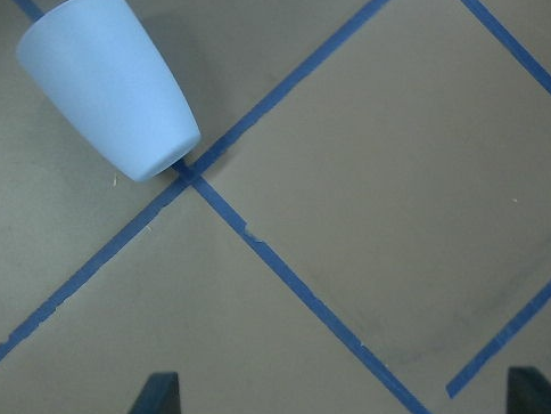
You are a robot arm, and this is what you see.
Q1. Where along the depth axis is the surface at x=387, y=50, counting from the camera? In mm, please.
A1. 382 mm

Q2. Let me know whether the surface at x=338, y=287 is farther from the camera than 160 mm.
A2. yep

Q3. Less than 900 mm between the lens and the surface at x=526, y=116?
A3. yep

Q4. Depth estimate for the surface at x=136, y=96, please. In mm, please.
A4. 326 mm

Q5. Give me the range from the camera to the surface at x=348, y=348. In mm, please.
A5. 384 mm

